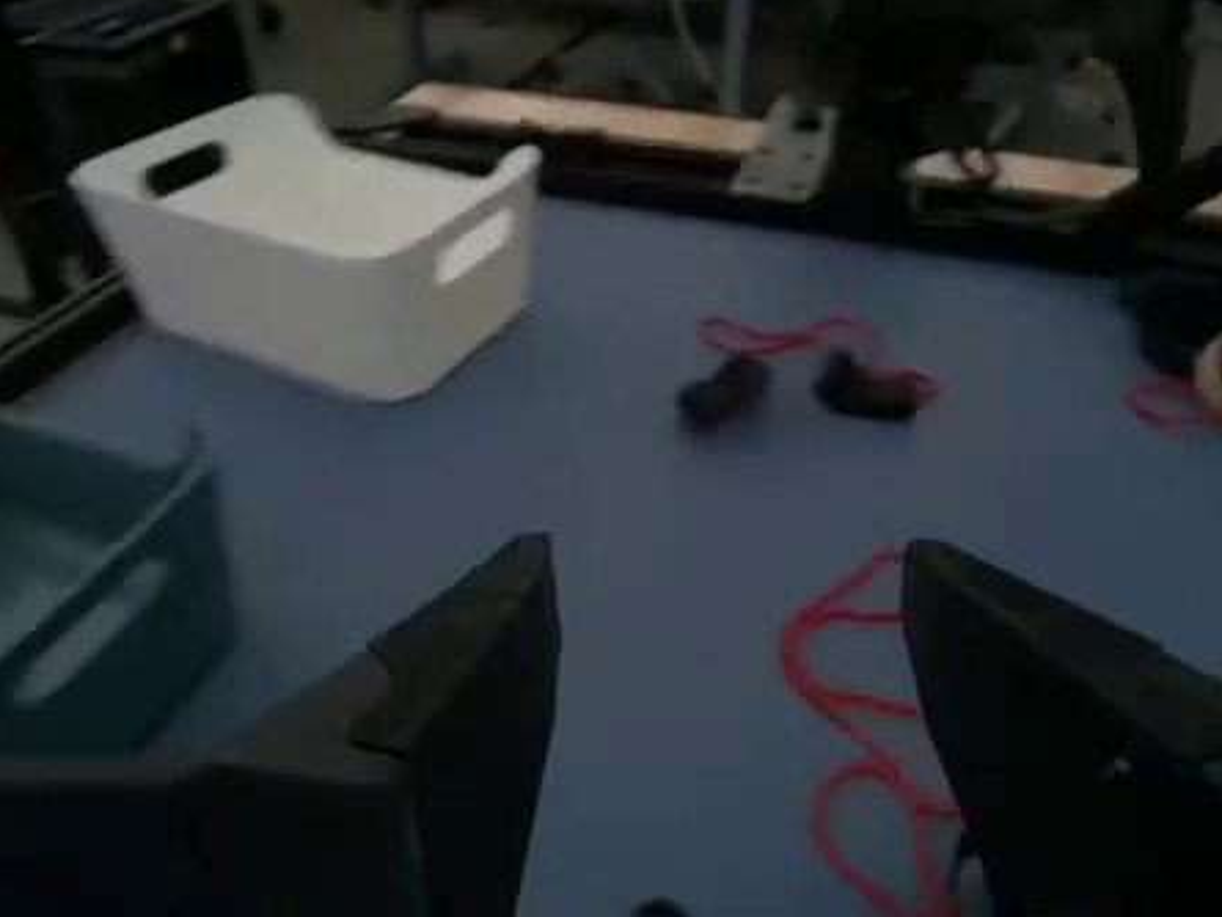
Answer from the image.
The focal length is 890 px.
- the white basket at pixel 331,257 width (real): 215 mm
- distance from the white basket at pixel 331,257 to the teal basket at pixel 1,582: 172 mm
